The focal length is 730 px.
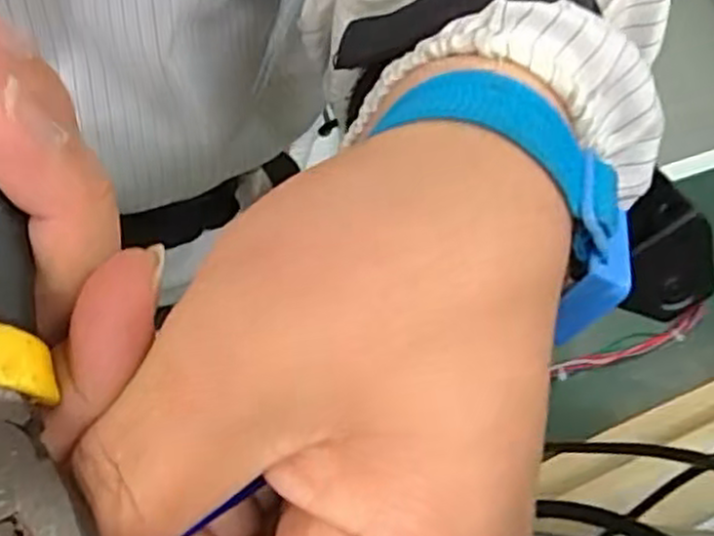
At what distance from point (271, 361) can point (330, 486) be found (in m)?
0.02

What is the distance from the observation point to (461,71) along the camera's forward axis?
15.9 centimetres

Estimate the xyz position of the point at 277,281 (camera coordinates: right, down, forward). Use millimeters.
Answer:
(-13, 2, 117)

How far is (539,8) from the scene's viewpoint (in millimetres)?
159

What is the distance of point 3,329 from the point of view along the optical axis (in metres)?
0.12

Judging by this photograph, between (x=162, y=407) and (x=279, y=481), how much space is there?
2.5 centimetres

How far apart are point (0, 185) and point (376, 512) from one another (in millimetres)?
89

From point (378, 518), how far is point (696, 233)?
129 millimetres

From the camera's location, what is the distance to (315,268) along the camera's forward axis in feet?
0.39

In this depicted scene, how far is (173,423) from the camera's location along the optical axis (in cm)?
11.5

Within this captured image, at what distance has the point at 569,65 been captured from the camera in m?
0.16

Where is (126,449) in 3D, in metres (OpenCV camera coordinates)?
(-0.038, 0.029, 0.118)

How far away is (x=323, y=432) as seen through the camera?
4.69 inches

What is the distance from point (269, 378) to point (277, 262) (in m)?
0.02

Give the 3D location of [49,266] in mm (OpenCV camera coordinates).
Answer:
(-59, 0, 135)

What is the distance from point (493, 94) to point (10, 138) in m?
0.10

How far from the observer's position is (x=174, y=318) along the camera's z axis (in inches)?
4.77

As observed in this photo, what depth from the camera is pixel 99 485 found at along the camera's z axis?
0.12 meters
